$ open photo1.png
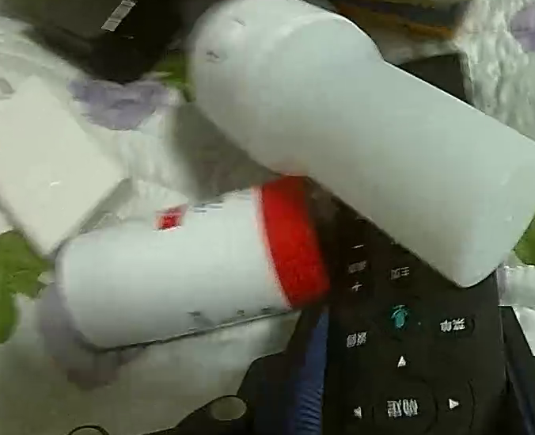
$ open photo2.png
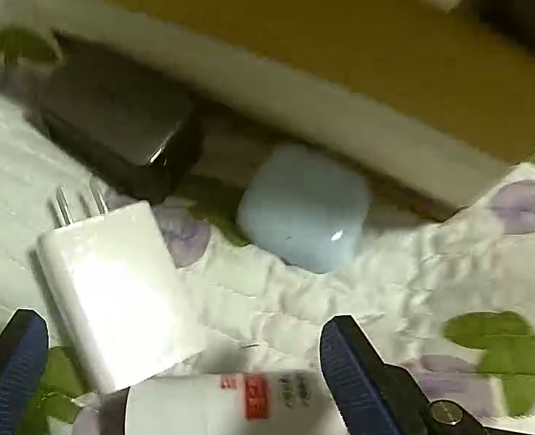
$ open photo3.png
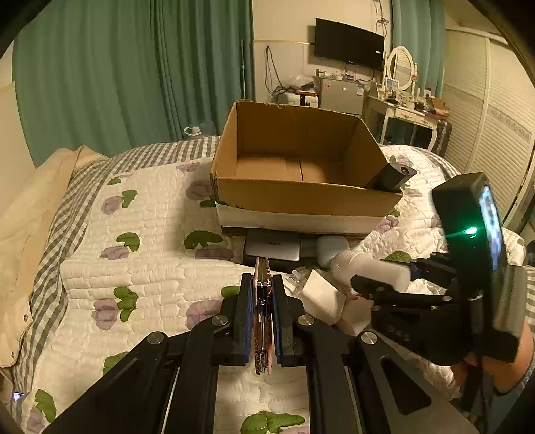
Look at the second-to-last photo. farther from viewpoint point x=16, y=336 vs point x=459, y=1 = point x=459, y=1
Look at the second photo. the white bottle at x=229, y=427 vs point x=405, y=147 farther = point x=405, y=147
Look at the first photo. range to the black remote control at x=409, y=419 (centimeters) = 9
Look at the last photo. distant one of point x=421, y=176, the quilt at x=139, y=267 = point x=421, y=176
